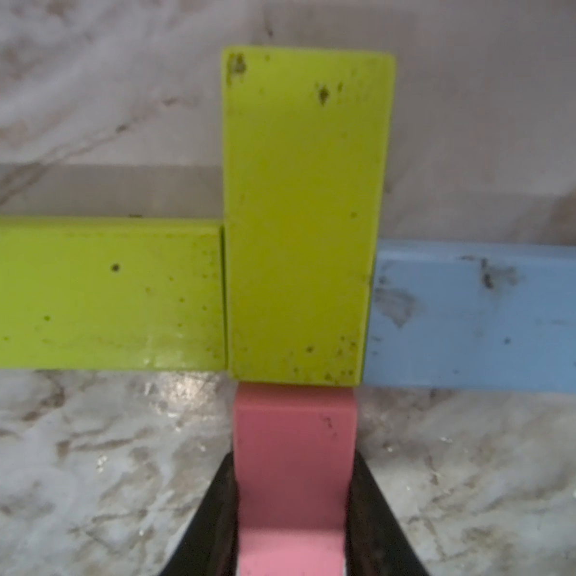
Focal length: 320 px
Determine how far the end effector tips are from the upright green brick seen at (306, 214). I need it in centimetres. Around 7.2 cm
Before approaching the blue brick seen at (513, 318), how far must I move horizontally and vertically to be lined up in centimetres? 4.5 cm to the right and 5.2 cm up
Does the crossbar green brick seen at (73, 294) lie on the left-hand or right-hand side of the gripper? Left
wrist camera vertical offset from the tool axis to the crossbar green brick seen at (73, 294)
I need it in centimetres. 5.7 cm up
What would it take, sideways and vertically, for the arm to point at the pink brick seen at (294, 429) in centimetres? 0.0 cm to the left and 2.8 cm up
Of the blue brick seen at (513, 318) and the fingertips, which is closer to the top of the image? The blue brick seen at (513, 318)
